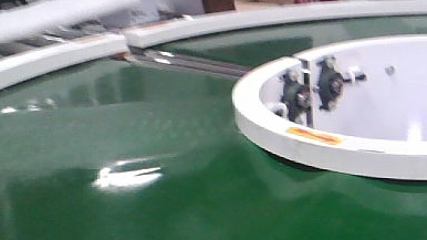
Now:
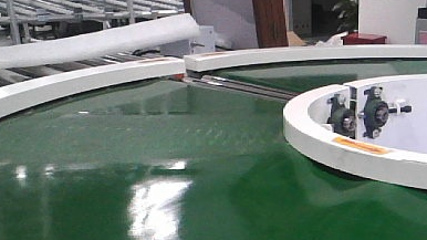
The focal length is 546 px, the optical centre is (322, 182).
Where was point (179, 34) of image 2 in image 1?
[117, 4]
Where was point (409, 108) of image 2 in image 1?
[364, 77]
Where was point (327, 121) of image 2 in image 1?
[281, 99]
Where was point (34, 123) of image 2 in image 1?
out of view
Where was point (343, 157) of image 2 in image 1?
[298, 148]
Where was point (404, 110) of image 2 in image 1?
[359, 78]
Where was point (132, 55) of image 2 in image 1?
[70, 30]
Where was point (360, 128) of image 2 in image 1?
[315, 102]
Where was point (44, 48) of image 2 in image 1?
out of view
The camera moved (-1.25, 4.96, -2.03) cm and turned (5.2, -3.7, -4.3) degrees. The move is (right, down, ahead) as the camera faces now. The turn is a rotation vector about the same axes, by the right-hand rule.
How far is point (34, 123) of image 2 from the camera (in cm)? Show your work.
Same point in image 1: out of view, so can't triangulate
Depth ≈ 93.1 cm
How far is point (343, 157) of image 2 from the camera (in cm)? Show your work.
Same point in image 1: (298, 148)
Lens distortion: small
Corrected for the turn = (298, 148) rotated by (-5.2, 3.7, 4.3) degrees = (334, 197)
Parallax in y = 197 − 157 = 40 px
Pixels from centre = 197 − 182 = 15 px
Depth = (focal length × move down − pixels from centre × move ahead) / parallax = (546 × 4.96 − 15 × (-2.03)) / 40 = (2708.16 − (-30.45)) / 40 = 2738.61 / 40 = 68.5 cm
